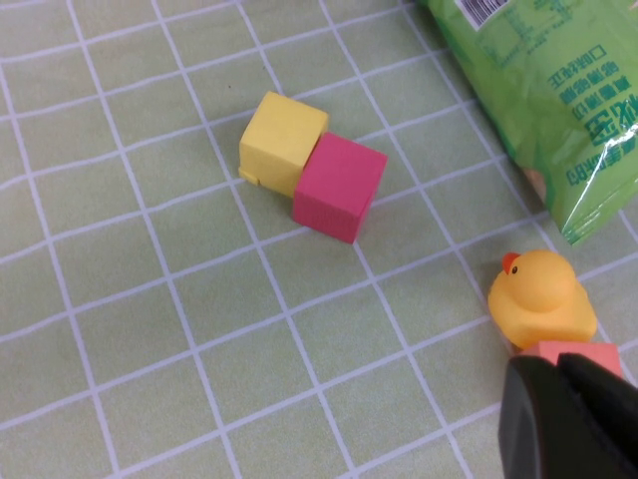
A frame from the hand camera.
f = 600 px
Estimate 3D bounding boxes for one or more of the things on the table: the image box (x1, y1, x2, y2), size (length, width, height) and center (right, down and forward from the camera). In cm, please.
yellow block: [239, 92, 329, 198], [3.7, 3.7, 3.8], [-1.9, -4.8, 32.9] cm

